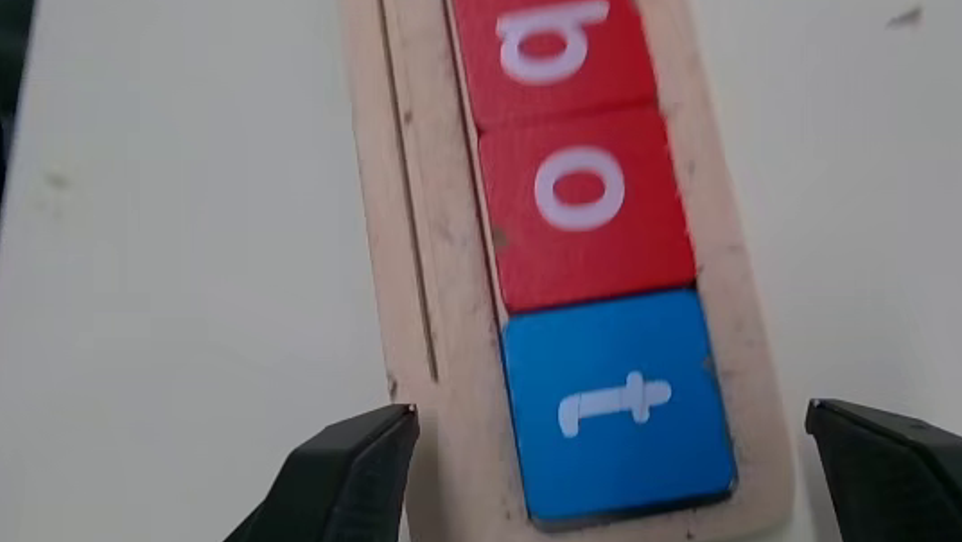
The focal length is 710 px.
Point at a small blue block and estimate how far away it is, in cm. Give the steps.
Location: (618, 413)
Edges: (600, 304), (635, 509)
Apparent size = √((635 − 600)² + (509 − 304)²) = 208 px
Physical size ≈ 3.2 cm
Depth = focal length × physical size ÷ apparent size = 710 × 3.2 ÷ 208 = 10.9 cm
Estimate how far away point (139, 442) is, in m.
0.129
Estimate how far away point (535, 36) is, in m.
0.123
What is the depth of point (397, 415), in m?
0.095
